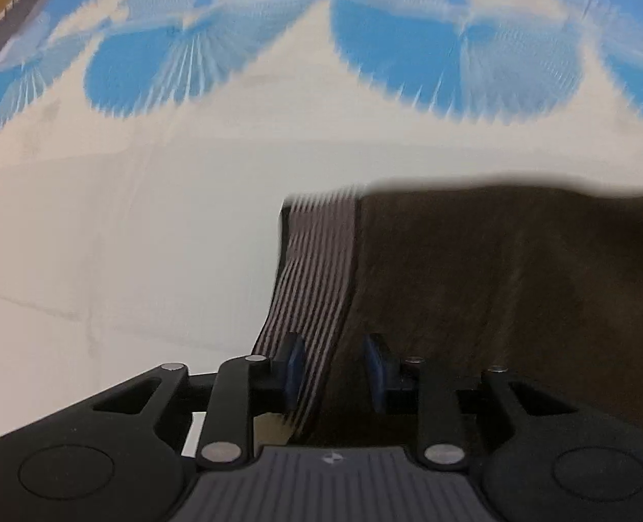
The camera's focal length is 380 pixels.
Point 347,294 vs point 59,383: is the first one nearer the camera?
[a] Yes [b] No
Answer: a
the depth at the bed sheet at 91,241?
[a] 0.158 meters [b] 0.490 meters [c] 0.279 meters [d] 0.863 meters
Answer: c
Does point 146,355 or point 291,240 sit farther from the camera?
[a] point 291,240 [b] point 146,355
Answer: b
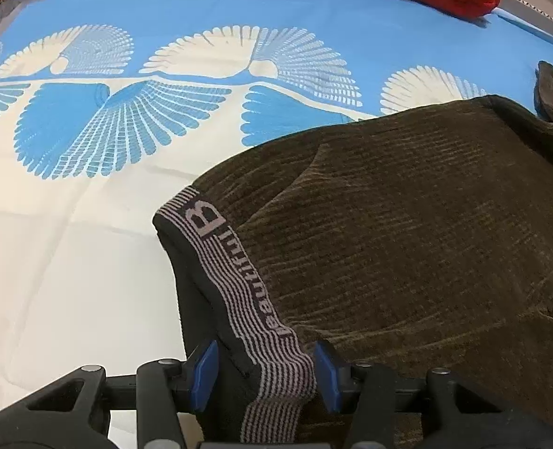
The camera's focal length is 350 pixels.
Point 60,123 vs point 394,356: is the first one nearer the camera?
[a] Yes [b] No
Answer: b
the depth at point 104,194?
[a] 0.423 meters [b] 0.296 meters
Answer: b
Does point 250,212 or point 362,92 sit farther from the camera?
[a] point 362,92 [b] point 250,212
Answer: a
